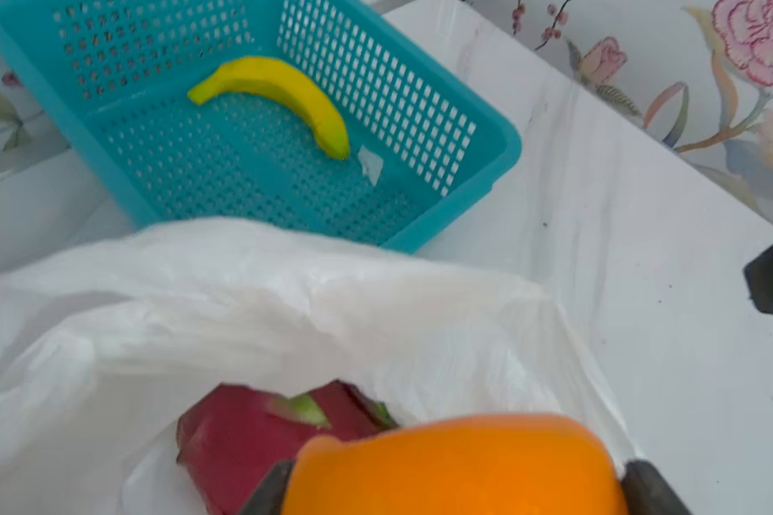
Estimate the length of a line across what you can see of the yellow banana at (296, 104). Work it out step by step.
Real size: about 13.4 cm
Edge pixels: (215, 72), (344, 124)
Size in pixels = sqrt((344 - 215)^2 + (124 - 72)^2) = 139 px
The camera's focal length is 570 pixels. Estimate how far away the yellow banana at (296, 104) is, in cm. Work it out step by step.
Distance = focal length * real size / size in pixels = 570 * 13.4 / 139 = 54.9 cm
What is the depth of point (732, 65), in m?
0.650
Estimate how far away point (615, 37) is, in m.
0.728
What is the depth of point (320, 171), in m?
0.523
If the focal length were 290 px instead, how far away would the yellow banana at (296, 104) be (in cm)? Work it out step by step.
Distance = focal length * real size / size in pixels = 290 * 13.4 / 139 = 28.0 cm
